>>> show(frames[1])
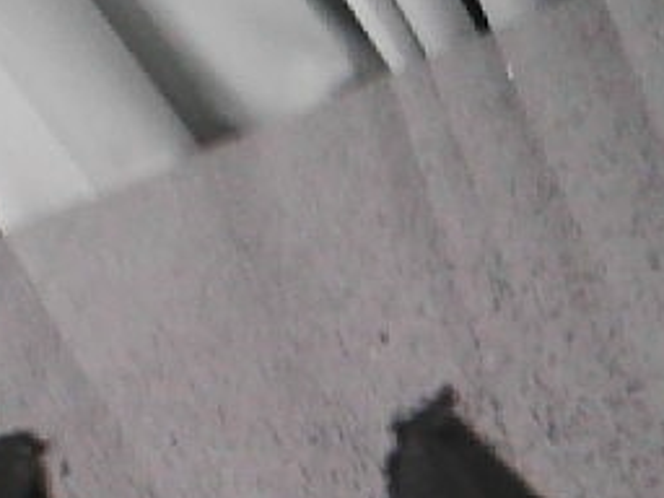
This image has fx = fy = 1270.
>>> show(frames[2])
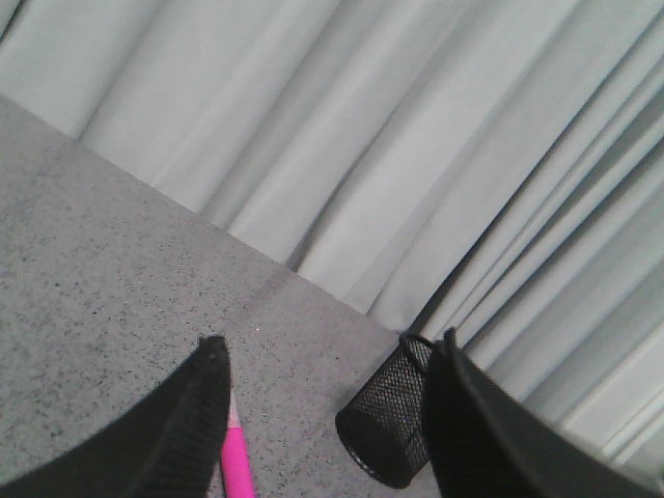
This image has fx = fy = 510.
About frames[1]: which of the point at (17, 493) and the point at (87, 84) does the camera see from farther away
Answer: The point at (87, 84) is further.
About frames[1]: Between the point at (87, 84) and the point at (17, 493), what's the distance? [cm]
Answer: approx 59.5 centimetres
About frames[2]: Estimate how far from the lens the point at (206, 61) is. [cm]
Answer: Roughly 57.5 centimetres.
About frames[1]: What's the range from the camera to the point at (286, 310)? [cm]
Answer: I'd say 49.2 centimetres.
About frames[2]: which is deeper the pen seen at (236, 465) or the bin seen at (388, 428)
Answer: The bin, I'd say.
